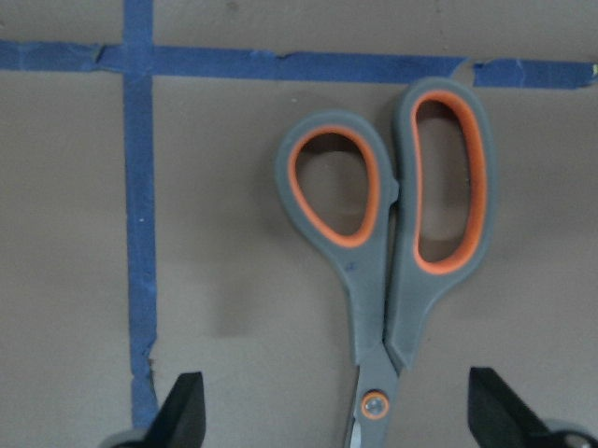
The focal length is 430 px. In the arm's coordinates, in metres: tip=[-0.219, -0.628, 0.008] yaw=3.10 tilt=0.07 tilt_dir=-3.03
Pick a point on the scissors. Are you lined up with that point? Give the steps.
Scissors: at (373, 298)
Going straight down, the gripper lands at: (329, 367)
Gap right in the image ≈ 0.016 m
Gap up in the image ≈ 0.030 m
Image right, in the arm's axes = (cos(yaw), sin(yaw)) = (cos(3.10), sin(3.10)) = (-0.999, 0.042)
Image up, in the arm's axes = (-sin(yaw), cos(yaw)) = (-0.042, -0.999)
Move = gap right × image right + gap up × image up = 0.016 × (-0.999, 0.042) + 0.030 × (-0.042, -0.999) = (-0.017, -0.029) m
Target = tip + move = (-0.219, -0.628) + (-0.017, -0.029) = (-0.236, -0.657) m
Distance to move = √((-0.017)² + (-0.029)²) = 0.034 m
Lined up (within 0.02 m)? 0.034 ≥ 0.02, so no
